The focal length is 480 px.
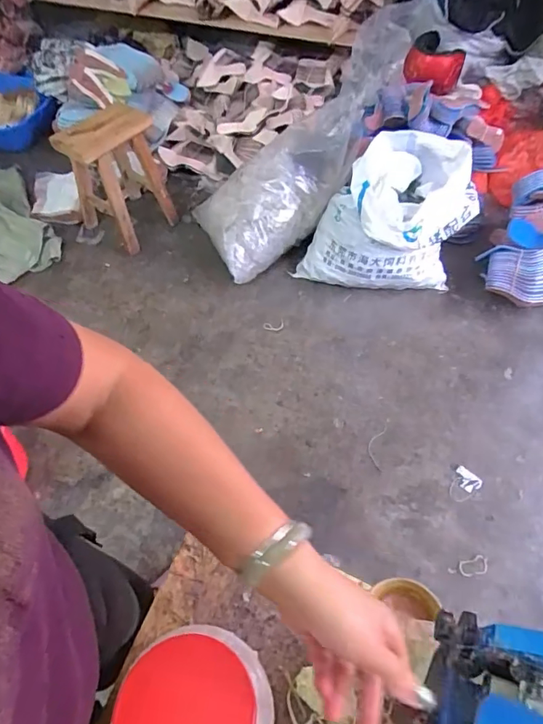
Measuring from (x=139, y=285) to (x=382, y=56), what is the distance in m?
1.39

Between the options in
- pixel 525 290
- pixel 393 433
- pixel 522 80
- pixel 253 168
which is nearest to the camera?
pixel 393 433

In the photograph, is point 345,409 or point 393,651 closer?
point 393,651

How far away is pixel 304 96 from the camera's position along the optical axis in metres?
2.06

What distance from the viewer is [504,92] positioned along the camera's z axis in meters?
2.13

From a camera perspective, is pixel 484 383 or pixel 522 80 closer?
pixel 484 383

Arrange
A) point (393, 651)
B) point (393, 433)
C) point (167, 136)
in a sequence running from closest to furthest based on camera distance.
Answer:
1. point (393, 651)
2. point (393, 433)
3. point (167, 136)

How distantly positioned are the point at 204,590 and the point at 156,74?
232.3 centimetres

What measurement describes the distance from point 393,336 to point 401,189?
0.52 meters

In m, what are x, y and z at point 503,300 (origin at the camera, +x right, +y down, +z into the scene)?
(0.862, -0.230, 1.786)

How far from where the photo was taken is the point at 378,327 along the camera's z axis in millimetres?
1723

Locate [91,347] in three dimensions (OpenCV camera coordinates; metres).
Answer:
(-0.137, -0.011, 0.367)

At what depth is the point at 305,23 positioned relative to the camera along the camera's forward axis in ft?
7.46

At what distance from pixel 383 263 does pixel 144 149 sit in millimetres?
1015

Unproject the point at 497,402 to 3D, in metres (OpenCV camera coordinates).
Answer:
(0.734, 0.131, 1.558)

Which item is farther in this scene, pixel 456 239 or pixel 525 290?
pixel 456 239

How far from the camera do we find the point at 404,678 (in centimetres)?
36.1

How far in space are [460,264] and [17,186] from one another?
2010mm

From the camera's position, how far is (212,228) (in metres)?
1.98

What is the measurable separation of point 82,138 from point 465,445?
5.458ft

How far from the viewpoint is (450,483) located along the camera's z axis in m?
1.39

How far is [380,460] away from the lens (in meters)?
1.43

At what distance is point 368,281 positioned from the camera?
1.77m
